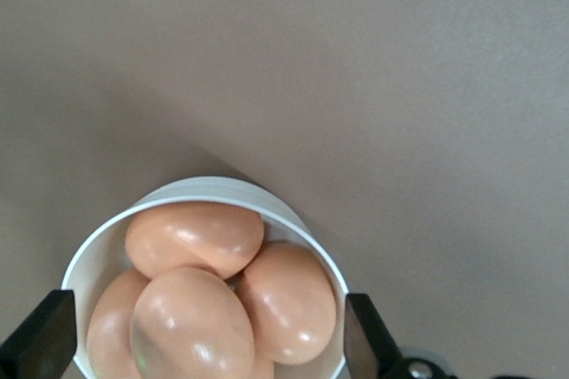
**Which way must the camera pan, left or right, for the topmost egg at x=192, y=338 to arrive at the middle of the frame?
A) left
B) right**
A)

**Moving sideways, through which edge could the topmost egg at x=192, y=338 leave the frame after the shorter trip: left or right?
A) right
B) left**
B)

